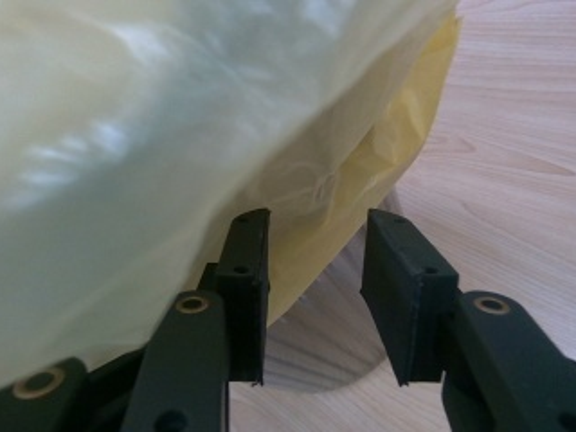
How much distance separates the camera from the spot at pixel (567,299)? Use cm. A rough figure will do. 24
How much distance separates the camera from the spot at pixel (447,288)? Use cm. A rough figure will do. 7
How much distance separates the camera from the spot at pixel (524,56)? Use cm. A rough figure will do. 34
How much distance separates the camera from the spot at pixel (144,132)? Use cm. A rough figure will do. 15
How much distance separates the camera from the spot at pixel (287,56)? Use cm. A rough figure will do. 14
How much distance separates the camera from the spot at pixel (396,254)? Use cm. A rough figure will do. 8
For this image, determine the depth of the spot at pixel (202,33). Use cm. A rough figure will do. 14
